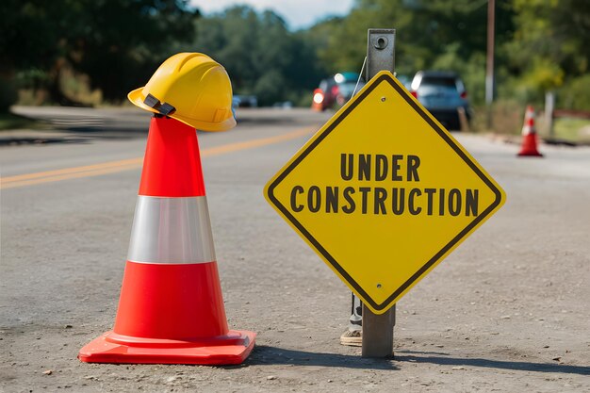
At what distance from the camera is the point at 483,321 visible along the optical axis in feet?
20.3

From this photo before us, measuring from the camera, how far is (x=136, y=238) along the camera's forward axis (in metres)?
5.27

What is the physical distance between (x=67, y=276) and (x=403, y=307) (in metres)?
2.21

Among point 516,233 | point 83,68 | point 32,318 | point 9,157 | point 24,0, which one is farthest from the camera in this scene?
point 83,68

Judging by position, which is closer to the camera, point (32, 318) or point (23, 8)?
point (32, 318)

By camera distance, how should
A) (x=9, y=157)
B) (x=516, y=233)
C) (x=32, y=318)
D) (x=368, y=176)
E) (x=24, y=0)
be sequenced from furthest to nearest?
(x=24, y=0) → (x=9, y=157) → (x=516, y=233) → (x=32, y=318) → (x=368, y=176)

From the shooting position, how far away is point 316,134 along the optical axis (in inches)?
197

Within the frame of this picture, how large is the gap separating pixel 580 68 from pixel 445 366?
51.3 m

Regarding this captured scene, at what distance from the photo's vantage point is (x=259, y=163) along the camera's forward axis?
18.3 meters

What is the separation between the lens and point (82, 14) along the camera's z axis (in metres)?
49.1

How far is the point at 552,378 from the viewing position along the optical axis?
4.93 meters

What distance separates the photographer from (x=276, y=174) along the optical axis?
16.5ft

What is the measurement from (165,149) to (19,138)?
2107 centimetres

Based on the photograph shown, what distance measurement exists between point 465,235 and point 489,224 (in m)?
5.66

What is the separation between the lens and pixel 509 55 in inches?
2869

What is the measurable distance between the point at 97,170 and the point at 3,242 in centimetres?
759

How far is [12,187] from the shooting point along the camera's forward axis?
44.3 ft

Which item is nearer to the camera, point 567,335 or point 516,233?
point 567,335

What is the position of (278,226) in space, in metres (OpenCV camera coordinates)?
(-0.14, 0.26, 10.33)

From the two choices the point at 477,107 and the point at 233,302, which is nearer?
the point at 233,302

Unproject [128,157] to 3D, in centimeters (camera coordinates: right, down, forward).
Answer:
(-274, -64, 1942)

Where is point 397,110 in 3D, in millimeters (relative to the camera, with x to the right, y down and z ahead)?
(438, -368, 5047)

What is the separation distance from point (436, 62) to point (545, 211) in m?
66.2
